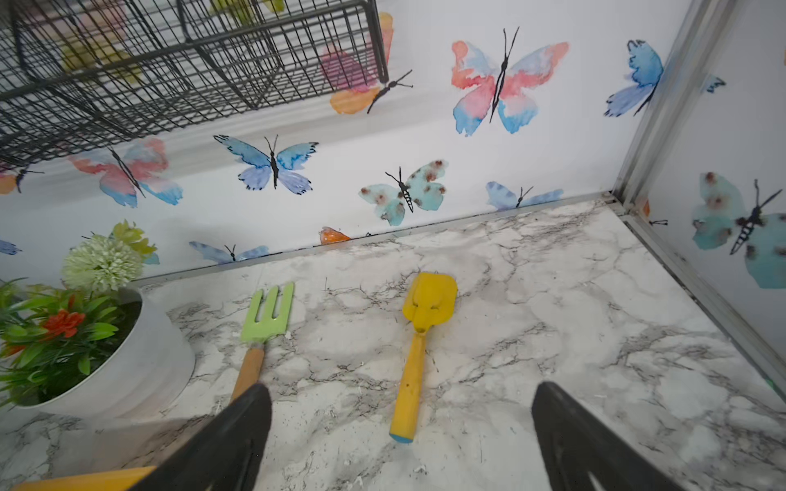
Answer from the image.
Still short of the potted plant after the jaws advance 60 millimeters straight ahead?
Yes
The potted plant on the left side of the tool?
Yes
